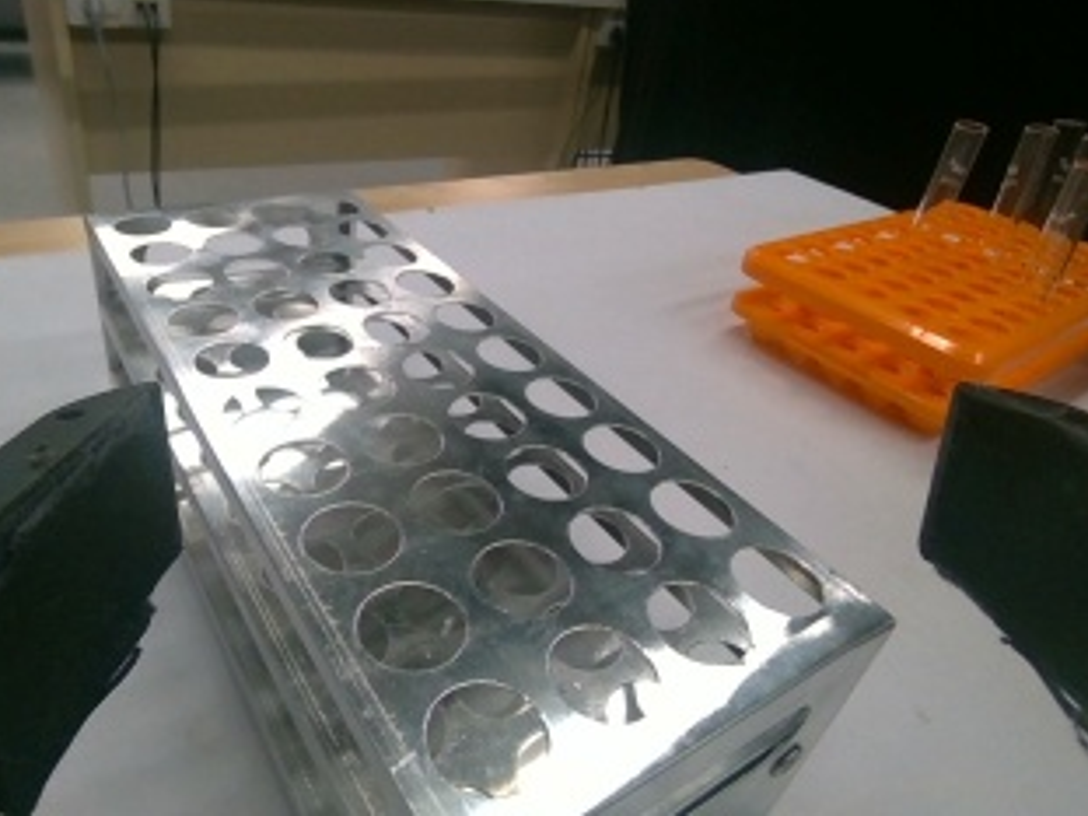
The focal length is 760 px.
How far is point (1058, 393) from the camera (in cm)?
39.9
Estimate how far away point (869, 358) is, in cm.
35.4
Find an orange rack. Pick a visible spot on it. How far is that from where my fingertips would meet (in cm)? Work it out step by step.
Where the fingertips would meet: pixel (535, 409), depth ≈ 11.2 cm
Orange rack: pixel (904, 306), depth ≈ 34.7 cm
Ahead = object depth − fingertip depth = 34.7 − 11.2 = 23.5 cm
Right of the fingertips ≈ 19.1 cm
Down from the fingertips ≈ -4.3 cm
Total distance = √(ahead² + right² + down²) = √(23.5² + 19.1² + (-4.3)²) = 30.6 cm
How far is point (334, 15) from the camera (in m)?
1.533
